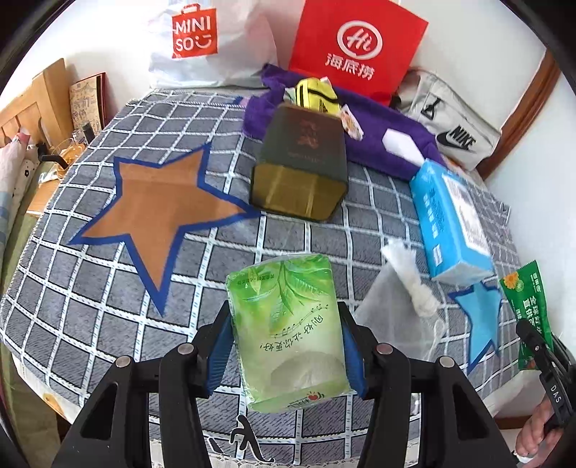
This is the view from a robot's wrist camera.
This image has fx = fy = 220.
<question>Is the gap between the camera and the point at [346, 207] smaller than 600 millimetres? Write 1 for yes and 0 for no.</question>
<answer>1</answer>
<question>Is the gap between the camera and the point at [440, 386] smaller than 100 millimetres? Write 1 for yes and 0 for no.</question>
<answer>1</answer>
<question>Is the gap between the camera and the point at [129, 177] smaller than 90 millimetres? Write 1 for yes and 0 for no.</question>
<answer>0</answer>
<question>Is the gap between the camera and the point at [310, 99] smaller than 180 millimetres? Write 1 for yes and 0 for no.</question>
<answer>0</answer>
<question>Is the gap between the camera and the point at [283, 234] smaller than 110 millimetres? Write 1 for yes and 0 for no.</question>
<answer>0</answer>
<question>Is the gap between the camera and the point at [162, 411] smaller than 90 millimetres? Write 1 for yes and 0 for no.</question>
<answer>1</answer>
